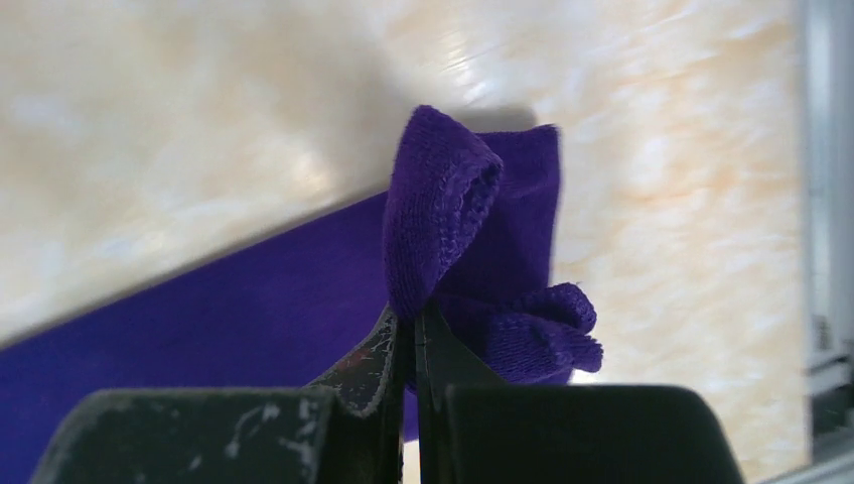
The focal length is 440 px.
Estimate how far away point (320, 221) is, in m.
0.20
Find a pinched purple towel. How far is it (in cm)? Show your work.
Location: (253, 322)
Opposite edges: (70, 322), (551, 234)
Size in pixels = √((551 − 70)² + (322 − 234)²) = 489 px
Real size ≈ 23.1 cm
Depth = focal length × real size ÷ size in pixels = 440 × 23.1 ÷ 489 = 20.8 cm
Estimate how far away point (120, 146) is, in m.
0.17
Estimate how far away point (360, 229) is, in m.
0.20
